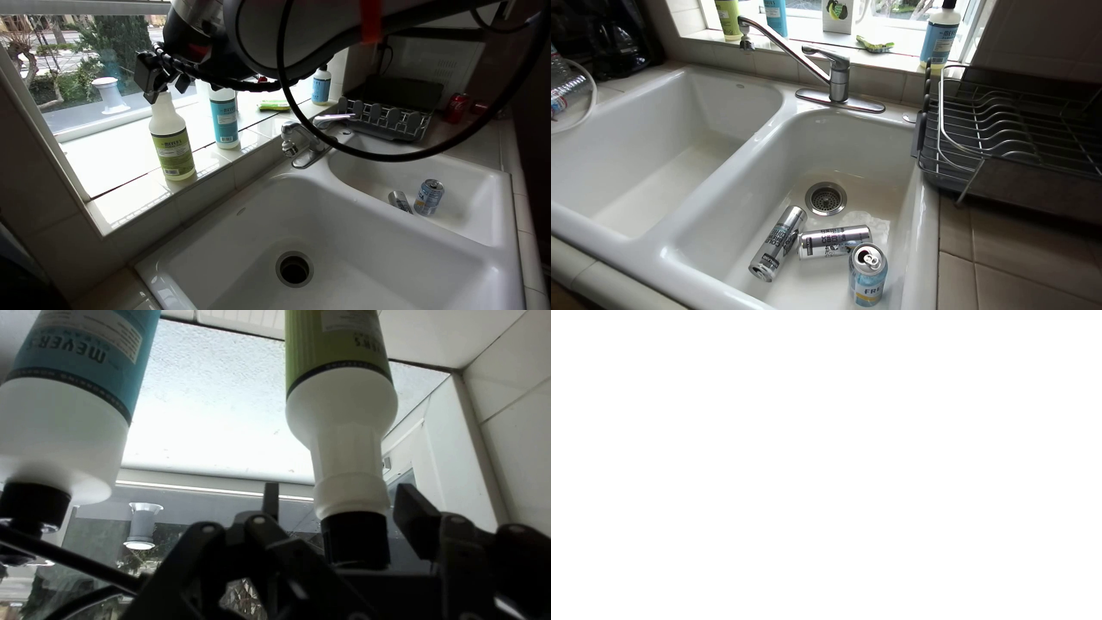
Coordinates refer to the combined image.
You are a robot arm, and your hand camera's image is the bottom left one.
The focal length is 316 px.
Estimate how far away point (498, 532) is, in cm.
11.6
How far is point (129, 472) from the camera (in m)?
0.534
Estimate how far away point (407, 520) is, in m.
0.148
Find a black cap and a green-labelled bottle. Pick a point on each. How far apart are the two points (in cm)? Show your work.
Black cap: at (355, 540), depth ≈ 14.7 cm
Green-labelled bottle: at (344, 413), depth ≈ 17.1 cm
Offset across the image ≈ 6.3 cm
Depth offset = 17.1 - 14.7 = 2.4 cm
Straight-line distance = √(offset across the image² + depth offset²) = √(6.3² + 2.4²) = 6.7 cm
